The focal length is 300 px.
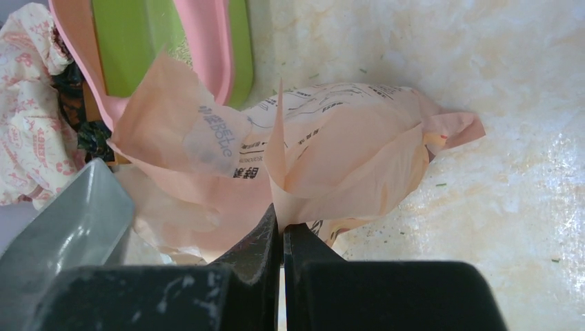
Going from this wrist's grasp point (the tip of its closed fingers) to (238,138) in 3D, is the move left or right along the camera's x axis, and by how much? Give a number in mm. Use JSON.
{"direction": "left", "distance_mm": 33}

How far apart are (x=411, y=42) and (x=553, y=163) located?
0.582ft

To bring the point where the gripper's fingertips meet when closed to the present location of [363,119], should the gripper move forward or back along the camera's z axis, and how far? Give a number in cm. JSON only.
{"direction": "forward", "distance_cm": 3.7}

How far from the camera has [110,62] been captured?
0.498 m

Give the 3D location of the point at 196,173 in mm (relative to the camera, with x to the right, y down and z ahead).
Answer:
(-60, 4, 187)

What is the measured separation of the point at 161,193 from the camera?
0.197 meters

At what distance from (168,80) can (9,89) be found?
608 mm

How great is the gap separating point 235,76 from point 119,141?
0.213 m

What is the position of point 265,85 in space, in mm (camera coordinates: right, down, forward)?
(-38, -116, 422)

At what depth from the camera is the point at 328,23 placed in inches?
14.34

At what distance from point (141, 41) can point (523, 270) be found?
646mm

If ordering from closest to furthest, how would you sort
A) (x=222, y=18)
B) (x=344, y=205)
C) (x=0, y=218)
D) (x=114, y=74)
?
1. (x=344, y=205)
2. (x=222, y=18)
3. (x=114, y=74)
4. (x=0, y=218)

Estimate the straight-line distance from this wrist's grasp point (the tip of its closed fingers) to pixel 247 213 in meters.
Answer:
0.035

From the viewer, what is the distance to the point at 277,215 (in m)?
0.115

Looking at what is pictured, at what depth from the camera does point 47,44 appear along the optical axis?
1.855ft

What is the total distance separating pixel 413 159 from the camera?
0.801 feet

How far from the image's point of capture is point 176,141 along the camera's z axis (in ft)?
0.671

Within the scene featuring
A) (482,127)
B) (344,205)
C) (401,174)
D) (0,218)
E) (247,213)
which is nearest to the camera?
(344,205)

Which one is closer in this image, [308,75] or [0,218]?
[308,75]

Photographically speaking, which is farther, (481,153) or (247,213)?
(481,153)

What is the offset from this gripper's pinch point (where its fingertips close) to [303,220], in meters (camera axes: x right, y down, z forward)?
(0.009, 0.002, -0.024)

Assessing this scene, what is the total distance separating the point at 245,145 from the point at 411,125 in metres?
0.127

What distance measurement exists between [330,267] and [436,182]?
32.2 centimetres

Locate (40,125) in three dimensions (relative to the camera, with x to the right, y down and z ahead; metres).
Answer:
(-0.458, -0.075, 0.534)

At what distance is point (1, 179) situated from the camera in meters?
0.624

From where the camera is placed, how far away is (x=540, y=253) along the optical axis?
277 millimetres
